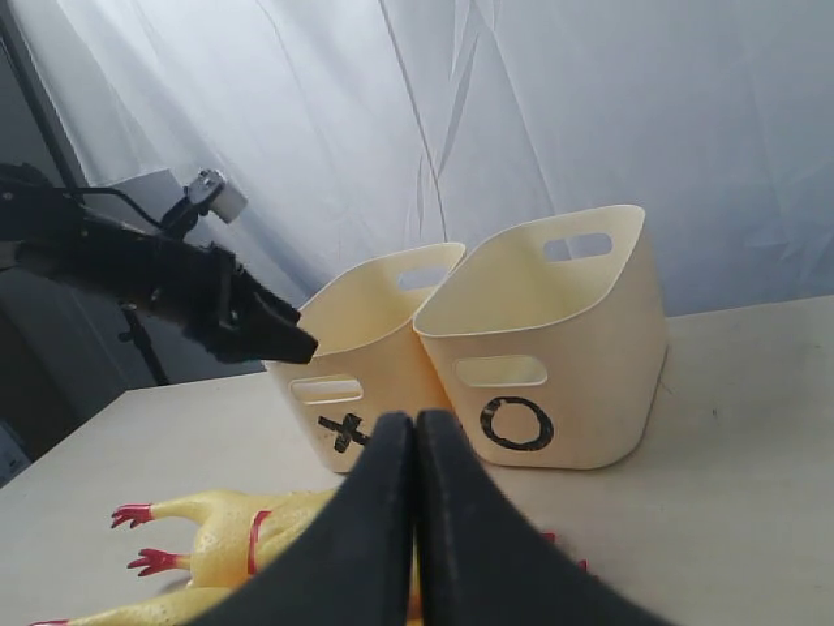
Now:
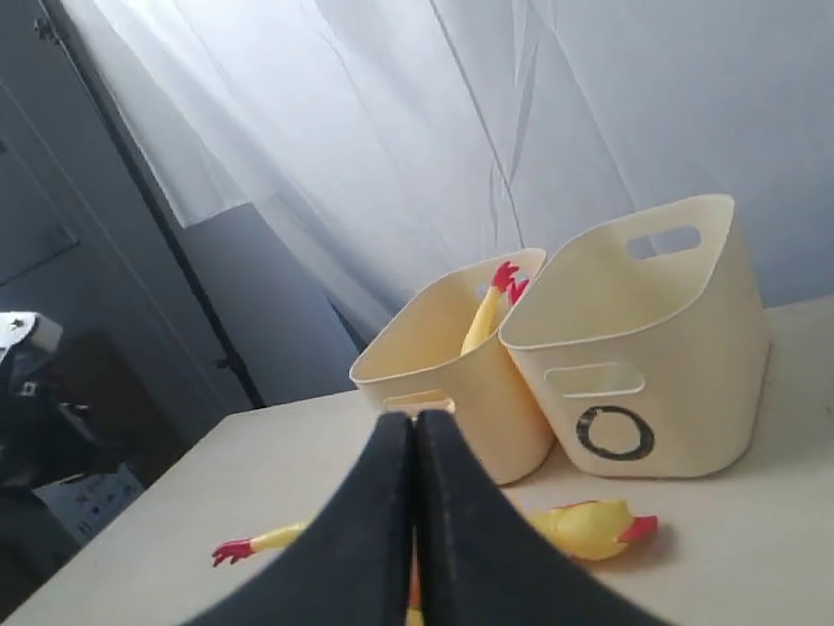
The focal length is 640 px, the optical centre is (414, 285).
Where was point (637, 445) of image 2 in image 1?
[537, 436]
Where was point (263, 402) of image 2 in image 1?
[167, 379]
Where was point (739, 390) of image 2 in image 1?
[634, 390]
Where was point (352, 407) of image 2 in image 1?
[259, 388]
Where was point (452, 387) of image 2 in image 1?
[362, 372]
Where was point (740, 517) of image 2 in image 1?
[625, 509]
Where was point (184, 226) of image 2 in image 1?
[93, 186]
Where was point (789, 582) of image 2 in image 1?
[664, 572]
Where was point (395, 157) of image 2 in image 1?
[325, 138]
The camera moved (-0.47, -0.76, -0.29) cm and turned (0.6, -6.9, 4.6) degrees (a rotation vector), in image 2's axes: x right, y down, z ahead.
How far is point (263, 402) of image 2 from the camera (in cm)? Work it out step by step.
Match in image 1: (167, 379)
Lens distortion: small
With the camera's turn undone = (167, 379) rotated by (-0.6, 6.9, -4.6) degrees = (260, 398)
Shift in y = 398 - 402 = -4 px, too small to triangulate
Estimated depth ≈ 133.1 cm
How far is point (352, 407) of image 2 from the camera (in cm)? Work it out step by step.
Match in image 1: (259, 388)
Lens distortion: small
With the camera's turn undone = (259, 388) rotated by (-0.6, 6.9, -4.6) degrees = (347, 402)
Shift in x = 347 - 352 = -5 px, too small to triangulate
Estimated depth ≈ 98.2 cm
